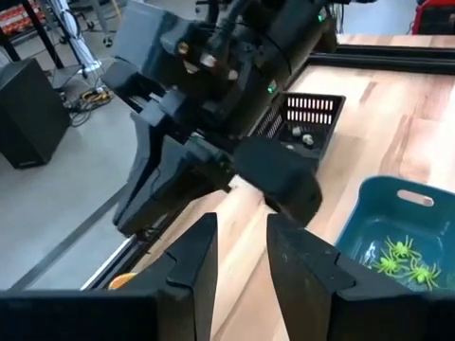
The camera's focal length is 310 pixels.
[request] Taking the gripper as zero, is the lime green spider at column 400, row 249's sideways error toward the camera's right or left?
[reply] Right.
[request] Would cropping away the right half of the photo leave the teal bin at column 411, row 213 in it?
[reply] No.
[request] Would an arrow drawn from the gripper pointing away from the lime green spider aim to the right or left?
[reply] Left.
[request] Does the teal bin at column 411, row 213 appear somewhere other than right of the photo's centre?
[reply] No.
